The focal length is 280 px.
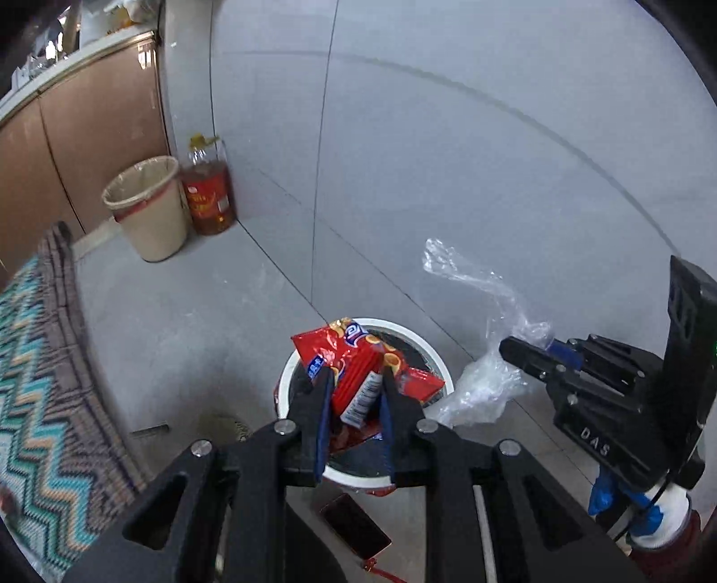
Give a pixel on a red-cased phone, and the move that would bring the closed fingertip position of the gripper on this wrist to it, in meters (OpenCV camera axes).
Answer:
(356, 532), offset (0.004, 0.440, 0.291)

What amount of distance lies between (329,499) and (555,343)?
0.529m

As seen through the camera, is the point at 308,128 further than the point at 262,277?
No

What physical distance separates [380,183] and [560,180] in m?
0.228

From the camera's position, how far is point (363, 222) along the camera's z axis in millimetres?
408

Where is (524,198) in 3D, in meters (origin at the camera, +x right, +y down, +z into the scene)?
(0.156, -0.095, 0.206)

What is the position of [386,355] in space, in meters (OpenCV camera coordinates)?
(0.014, 0.024, 0.122)

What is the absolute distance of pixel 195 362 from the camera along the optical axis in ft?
1.977

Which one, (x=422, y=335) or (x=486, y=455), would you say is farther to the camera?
(x=422, y=335)

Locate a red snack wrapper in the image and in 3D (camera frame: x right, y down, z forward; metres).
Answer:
(359, 363), at (0.002, 0.025, 0.110)

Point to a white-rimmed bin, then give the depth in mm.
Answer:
(426,350), 411 mm

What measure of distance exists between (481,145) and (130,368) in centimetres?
87.0

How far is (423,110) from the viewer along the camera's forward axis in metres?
0.230

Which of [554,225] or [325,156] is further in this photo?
[325,156]

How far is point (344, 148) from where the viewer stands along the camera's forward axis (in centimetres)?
34.8

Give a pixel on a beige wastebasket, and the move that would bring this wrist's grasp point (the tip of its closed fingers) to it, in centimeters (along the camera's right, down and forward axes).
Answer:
[148, 206], offset (-58.1, -30.3, 44.9)

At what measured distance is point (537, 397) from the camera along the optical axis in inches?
11.94

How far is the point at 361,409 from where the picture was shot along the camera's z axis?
0.106 metres

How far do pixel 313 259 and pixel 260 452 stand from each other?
563 millimetres

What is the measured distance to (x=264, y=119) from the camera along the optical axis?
457mm

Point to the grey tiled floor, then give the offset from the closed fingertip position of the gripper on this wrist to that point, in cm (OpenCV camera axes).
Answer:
[188, 323], offset (-45.8, 2.4, 52.9)

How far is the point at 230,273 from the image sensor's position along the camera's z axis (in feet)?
2.555
